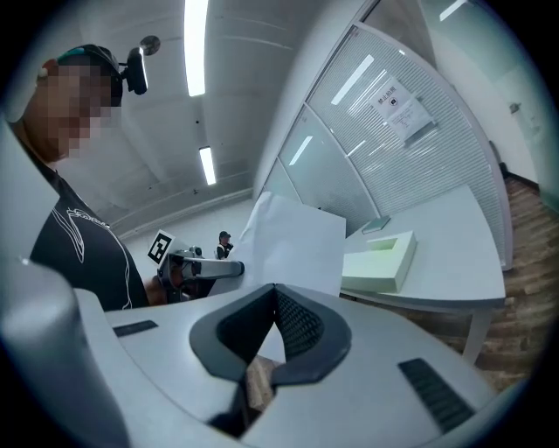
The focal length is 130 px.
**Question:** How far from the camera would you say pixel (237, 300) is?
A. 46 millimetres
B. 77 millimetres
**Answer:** B

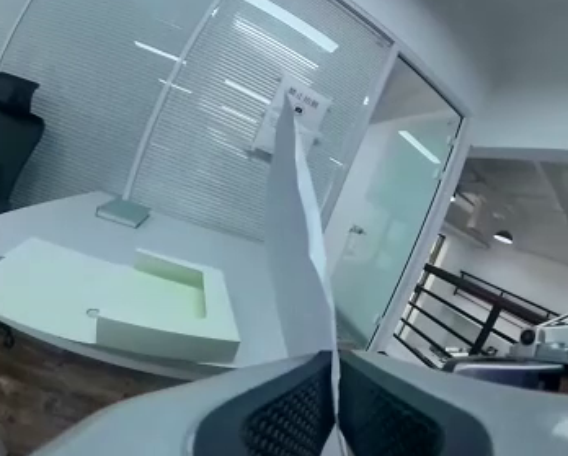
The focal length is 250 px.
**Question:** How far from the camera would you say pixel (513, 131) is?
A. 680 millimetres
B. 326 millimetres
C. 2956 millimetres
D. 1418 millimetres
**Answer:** D

